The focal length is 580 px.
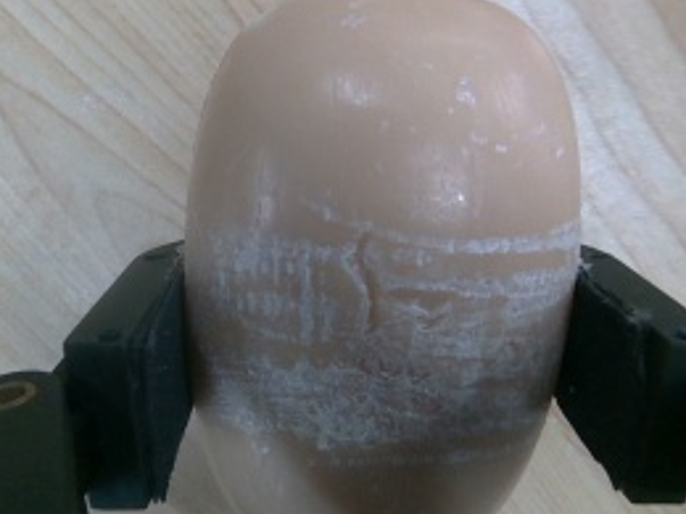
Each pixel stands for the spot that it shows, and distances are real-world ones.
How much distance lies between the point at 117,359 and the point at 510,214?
50 millimetres

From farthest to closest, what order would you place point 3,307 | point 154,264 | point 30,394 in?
point 3,307, point 154,264, point 30,394

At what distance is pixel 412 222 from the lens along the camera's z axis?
0.221 ft

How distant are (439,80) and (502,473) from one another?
5.5cm

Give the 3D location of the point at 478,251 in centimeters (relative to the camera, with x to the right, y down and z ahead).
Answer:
(1.6, -0.1, 7.0)

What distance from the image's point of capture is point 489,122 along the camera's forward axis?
0.068 metres

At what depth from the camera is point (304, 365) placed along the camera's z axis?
73mm

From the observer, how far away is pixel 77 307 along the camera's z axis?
0.130m

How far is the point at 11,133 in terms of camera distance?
11.8 cm

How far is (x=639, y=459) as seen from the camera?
7.5 cm

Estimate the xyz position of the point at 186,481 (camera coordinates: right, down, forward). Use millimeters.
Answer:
(-41, 58, 147)

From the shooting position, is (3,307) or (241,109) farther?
(3,307)

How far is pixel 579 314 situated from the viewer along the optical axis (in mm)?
86

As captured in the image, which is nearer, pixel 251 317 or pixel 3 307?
pixel 251 317

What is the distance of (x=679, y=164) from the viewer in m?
0.124

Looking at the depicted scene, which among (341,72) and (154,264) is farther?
(154,264)

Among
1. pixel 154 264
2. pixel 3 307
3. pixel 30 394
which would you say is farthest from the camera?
pixel 3 307

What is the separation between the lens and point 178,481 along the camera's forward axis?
147 millimetres

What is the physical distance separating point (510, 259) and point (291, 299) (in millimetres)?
28

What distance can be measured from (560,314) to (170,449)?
5.7 centimetres

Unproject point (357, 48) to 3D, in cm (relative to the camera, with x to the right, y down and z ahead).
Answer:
(0.2, -2.4, 6.6)
